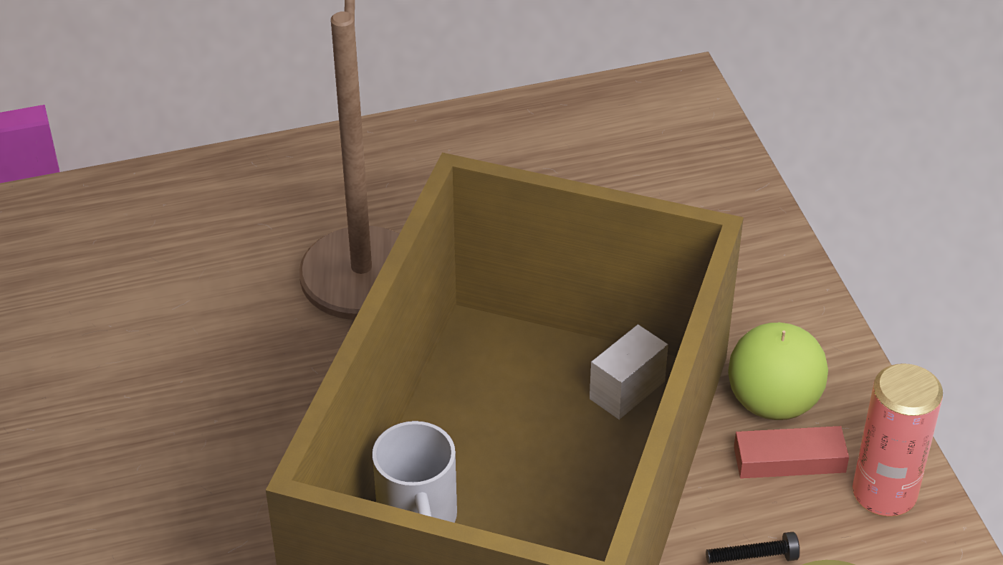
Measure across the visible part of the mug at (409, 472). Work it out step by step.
Real size ≈ 6.3 cm
Endpoints: (374, 473), (454, 471)
Size in pixels = √((454 − 374)² + (473 − 471)²) = 80 px
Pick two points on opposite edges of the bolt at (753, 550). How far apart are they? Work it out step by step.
Real size ≈ 7.3 cm
Endpoints: (706, 556), (799, 545)
Size in pixels = √((799 − 706)² + (556 − 545)²) = 94 px
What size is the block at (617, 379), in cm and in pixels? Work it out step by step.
Real size ≈ 7.9 cm
Endpoints: (592, 401), (663, 341)
Size in pixels = √((663 − 592)² + (401 − 341)²) = 93 px
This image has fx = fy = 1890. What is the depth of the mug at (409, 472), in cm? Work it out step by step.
Distance = focal length × real size / size in pixels = 1890 × 6.3 / 80 = 148.8 cm
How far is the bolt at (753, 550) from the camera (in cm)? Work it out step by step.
Distance = focal length × real size / size in pixels = 1890 × 7.3 / 94 = 146.8 cm
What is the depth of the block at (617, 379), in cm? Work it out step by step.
Distance = focal length × real size / size in pixels = 1890 × 7.9 / 93 = 160.5 cm
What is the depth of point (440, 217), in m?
1.581
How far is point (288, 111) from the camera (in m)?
3.101
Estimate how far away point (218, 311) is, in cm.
170.0
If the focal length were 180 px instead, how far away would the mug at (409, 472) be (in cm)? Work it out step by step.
Distance = focal length × real size / size in pixels = 180 × 6.3 / 80 = 14.2 cm
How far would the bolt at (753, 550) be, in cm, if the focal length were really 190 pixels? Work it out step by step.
Distance = focal length × real size / size in pixels = 190 × 7.3 / 94 = 14.8 cm
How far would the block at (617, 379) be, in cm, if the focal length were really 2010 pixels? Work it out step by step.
Distance = focal length × real size / size in pixels = 2010 × 7.9 / 93 = 170.7 cm
